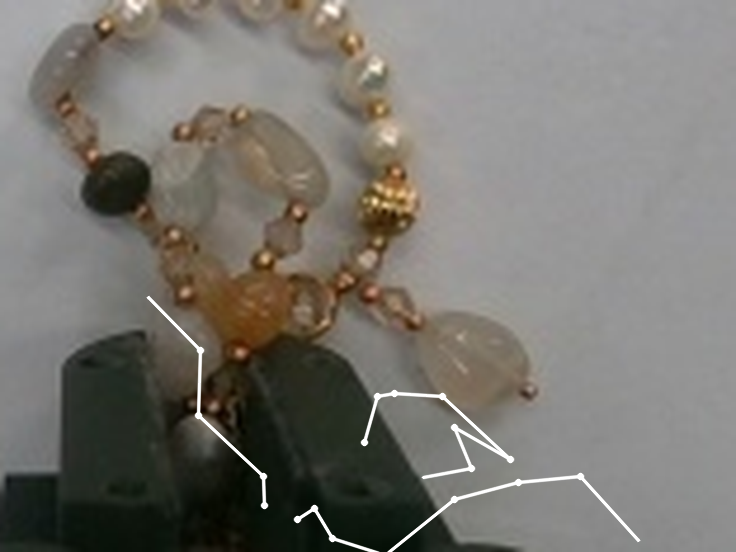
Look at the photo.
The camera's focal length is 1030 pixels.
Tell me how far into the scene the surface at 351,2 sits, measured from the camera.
Approximately 11.2 cm.

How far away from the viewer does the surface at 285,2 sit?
I'd say 11.1 cm.

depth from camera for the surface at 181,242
It's roughly 10.7 cm from the lens.

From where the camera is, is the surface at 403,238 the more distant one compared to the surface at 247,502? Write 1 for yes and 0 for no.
1

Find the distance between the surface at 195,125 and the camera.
I'd estimate 10.8 cm.

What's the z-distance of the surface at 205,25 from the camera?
It's roughly 10.9 cm from the lens.

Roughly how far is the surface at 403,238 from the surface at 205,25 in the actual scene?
Looks like 3.0 cm.

